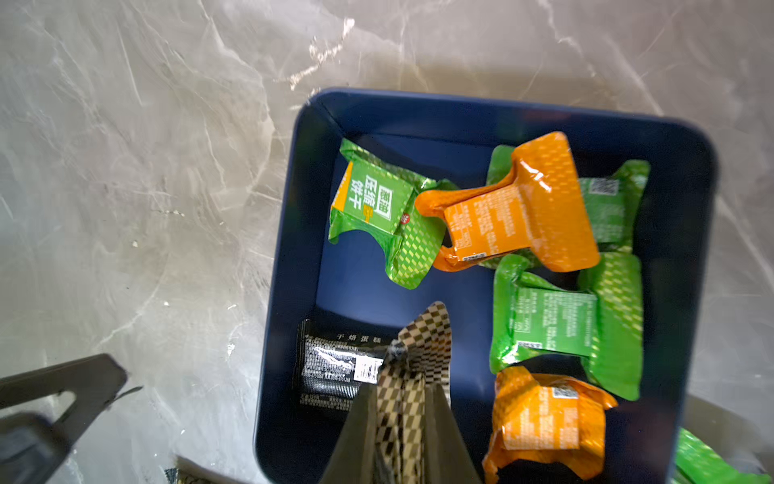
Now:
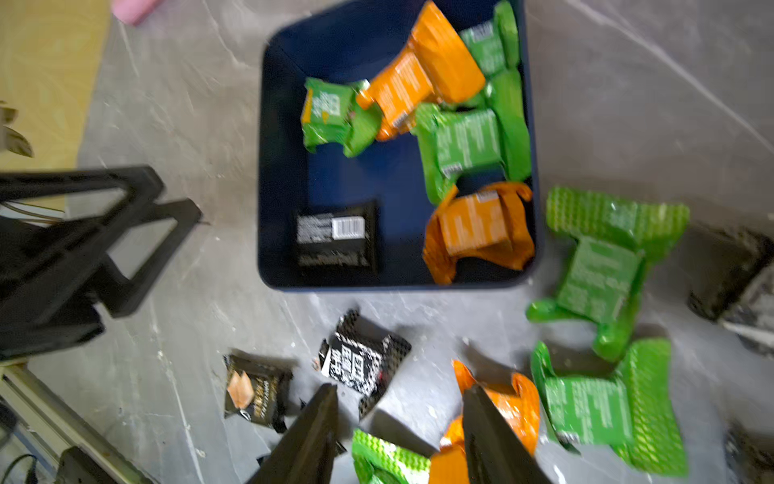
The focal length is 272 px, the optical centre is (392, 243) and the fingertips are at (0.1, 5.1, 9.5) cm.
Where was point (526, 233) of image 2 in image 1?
[600, 448]
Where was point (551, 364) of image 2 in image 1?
out of view
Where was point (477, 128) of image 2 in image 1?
[572, 309]
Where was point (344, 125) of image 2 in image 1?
[393, 234]
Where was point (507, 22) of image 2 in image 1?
[636, 184]
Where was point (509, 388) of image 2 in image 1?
out of view
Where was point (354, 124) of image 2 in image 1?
[406, 234]
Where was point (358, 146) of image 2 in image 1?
[410, 276]
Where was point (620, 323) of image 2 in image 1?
out of view
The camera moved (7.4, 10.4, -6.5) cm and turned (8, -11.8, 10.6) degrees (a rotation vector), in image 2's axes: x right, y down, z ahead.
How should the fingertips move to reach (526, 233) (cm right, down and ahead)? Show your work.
Match in image 1: (600, 448)
Lens distortion: small
With the camera's turn undone = (600, 448) rotated by (-8, 11.8, -10.6) degrees = (807, 513)
Disparity in x = 807 - 526 = 281 px
Pixels from centre = 807 - 392 = 415 px
Depth = (focal length * move right - pixels from centre * move ahead) / disparity = (272 * 7.4 - 415 * (-6.5)) / 281 = (2012.8 - (-2697.5)) / 281 = 4710.3 / 281 = 16.8 cm
Right of the camera = (x - centre x) * depth / focal length = (526 - 392) * 16.8 / 272 = 8.3 cm
Down from the camera = (y - centre y) * depth / focal length = (233 - 243) * 16.8 / 272 = -0.6 cm
Offset = (right, down, depth) - fingertips = (8.3, -0.6, 16.8) - (0.1, 5.1, 9.5) = (8.2, -5.7, 7.3) cm
Is that point where the fingertips would close? no
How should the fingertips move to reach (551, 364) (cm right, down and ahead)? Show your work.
Match in image 1: out of view, so can't triangulate
Depth by eye: about 16.4 cm
Right of the camera: about 9.6 cm
Down from the camera: about 6.8 cm
Offset = (right, down, depth) - fingertips = (9.6, 6.8, 16.4) - (0.1, 5.1, 9.5) = (9.5, 1.7, 6.9) cm
Is that point where the fingertips would close? no
